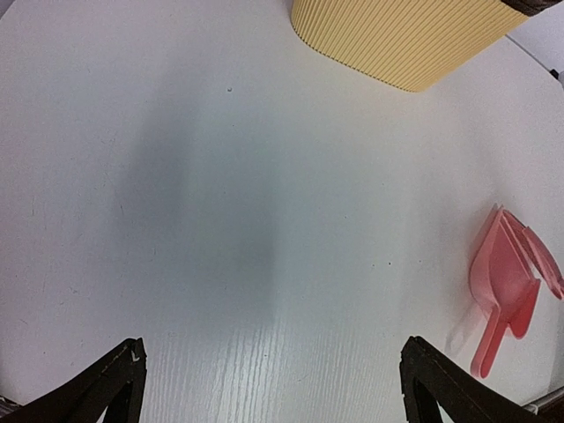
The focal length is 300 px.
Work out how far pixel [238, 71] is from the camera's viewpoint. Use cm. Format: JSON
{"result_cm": 27.3}
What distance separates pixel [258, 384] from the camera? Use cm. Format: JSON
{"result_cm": 21.9}
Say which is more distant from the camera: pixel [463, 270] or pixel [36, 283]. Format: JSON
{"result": "pixel [463, 270]"}
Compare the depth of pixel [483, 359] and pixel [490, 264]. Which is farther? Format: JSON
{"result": "pixel [490, 264]"}
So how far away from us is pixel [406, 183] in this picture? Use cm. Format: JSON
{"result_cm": 28.7}
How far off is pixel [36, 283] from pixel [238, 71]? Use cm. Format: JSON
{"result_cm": 27.1}
